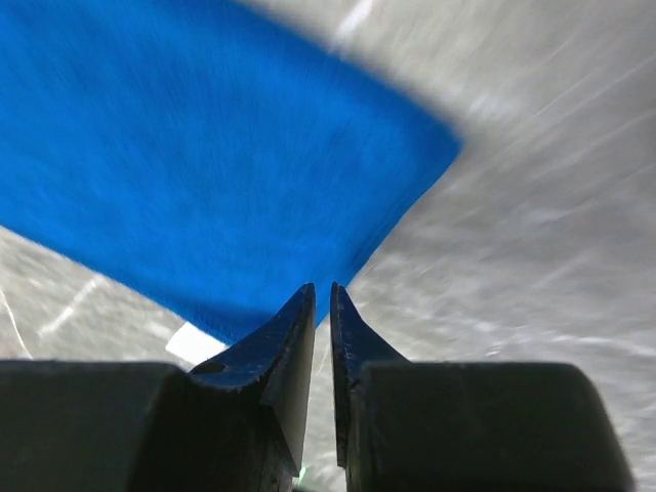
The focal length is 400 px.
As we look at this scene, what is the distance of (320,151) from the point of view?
14.3 centimetres

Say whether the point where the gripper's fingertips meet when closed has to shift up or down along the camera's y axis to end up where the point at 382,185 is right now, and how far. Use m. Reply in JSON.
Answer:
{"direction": "up", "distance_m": 0.040}

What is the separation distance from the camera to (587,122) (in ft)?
0.401

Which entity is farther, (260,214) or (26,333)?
(26,333)

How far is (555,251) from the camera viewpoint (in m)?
0.155

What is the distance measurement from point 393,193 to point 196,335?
0.157 meters

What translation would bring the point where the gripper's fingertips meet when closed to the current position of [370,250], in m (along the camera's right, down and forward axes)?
(0.020, -0.016, 0.021)

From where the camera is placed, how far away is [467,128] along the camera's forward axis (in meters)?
0.130

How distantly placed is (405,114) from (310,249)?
0.071 metres

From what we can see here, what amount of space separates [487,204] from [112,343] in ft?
0.824

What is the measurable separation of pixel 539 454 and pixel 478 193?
0.126 m

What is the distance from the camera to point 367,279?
183mm

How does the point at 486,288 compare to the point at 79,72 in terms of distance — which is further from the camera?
the point at 486,288

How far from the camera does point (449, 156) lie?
0.138 m

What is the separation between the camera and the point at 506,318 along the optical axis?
0.602ft

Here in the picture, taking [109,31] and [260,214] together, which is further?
[260,214]

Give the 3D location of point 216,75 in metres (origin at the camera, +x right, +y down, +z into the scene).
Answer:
(-0.039, -0.055, 0.131)

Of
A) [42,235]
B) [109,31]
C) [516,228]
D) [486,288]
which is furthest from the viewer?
[42,235]

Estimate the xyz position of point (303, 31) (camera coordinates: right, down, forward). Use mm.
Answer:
(-10, -64, 120)

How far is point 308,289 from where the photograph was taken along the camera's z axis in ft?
0.493

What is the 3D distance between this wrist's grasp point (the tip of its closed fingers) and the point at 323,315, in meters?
0.057

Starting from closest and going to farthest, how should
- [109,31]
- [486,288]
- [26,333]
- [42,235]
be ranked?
[109,31], [486,288], [42,235], [26,333]

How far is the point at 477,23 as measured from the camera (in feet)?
0.363

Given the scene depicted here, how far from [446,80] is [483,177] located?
0.122 ft

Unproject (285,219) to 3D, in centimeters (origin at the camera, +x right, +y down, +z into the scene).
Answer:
(-2.1, -1.0, 16.7)

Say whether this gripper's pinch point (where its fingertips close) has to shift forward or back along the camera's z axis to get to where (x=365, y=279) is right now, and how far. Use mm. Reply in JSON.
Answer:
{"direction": "forward", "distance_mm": 34}

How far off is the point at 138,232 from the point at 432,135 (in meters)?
0.138
